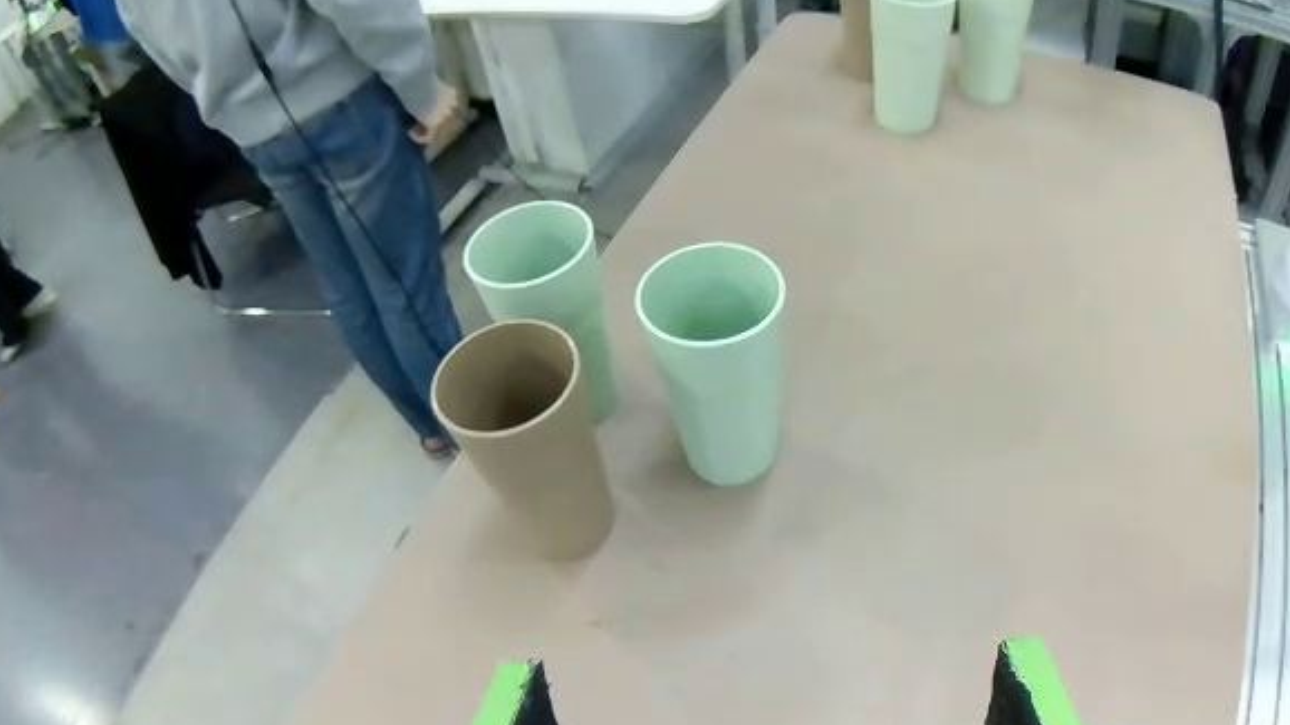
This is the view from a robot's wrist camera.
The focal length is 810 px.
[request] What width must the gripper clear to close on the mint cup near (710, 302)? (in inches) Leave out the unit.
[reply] 3.0
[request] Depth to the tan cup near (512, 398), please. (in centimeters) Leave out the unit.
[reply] 50.0
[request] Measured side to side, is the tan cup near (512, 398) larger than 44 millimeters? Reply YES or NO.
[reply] YES
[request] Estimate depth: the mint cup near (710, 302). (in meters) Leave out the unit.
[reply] 0.521
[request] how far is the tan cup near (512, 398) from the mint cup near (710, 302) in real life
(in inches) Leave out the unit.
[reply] 5.6
